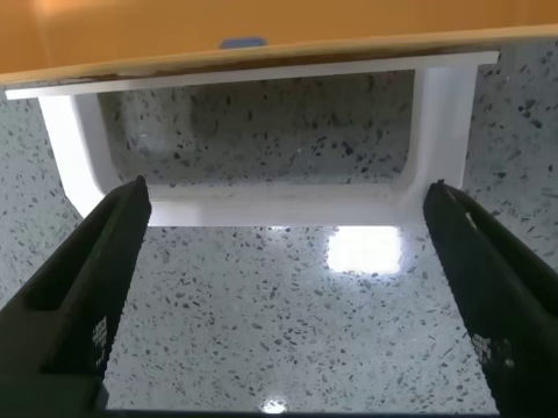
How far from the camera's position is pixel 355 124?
15.7 cm

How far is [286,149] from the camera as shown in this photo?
0.164 metres

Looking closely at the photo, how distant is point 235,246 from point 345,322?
0.066 meters

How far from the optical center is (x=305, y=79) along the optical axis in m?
0.154

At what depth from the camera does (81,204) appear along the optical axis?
0.144 metres

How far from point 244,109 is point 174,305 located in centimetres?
10.9

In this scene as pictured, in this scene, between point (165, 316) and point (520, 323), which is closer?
point (520, 323)

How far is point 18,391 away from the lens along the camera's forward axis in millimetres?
56

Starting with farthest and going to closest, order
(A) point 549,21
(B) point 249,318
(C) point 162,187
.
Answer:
(B) point 249,318
(C) point 162,187
(A) point 549,21

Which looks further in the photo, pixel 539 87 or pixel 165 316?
pixel 165 316

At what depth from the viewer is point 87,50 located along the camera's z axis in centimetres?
15.7

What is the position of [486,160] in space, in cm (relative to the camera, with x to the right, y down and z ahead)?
(8.3, -1.9, 15.6)

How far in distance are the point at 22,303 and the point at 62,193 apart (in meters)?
0.131

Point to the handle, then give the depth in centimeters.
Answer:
(259,209), 13.6 centimeters

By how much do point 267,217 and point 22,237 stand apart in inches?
5.85

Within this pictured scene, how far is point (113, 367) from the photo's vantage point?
21.9 centimetres

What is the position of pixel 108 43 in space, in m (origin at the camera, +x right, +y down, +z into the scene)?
(-0.072, -0.070, 0.156)

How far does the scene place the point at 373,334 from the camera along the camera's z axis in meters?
0.189
